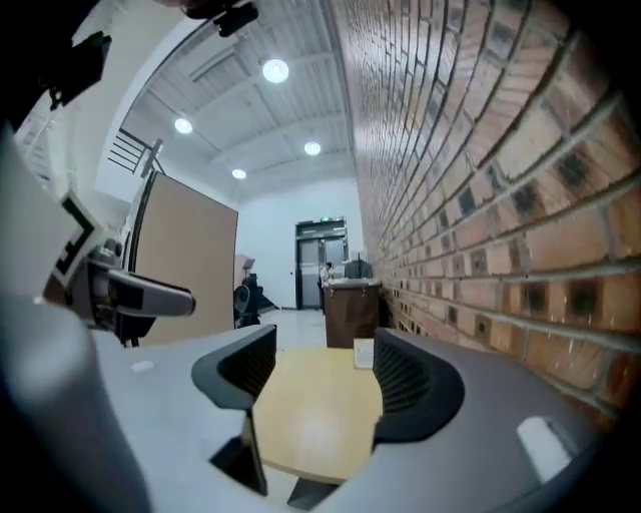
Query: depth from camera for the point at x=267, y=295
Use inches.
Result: 210.4 inches or so.
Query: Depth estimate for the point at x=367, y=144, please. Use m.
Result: Close to 1.342 metres.
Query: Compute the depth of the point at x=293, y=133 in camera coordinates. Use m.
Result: About 4.182 metres.
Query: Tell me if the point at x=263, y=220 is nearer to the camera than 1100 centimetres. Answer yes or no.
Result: Yes
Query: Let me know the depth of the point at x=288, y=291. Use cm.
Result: 518.4 centimetres.
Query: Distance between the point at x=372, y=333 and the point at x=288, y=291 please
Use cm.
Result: I get 460.1 centimetres.
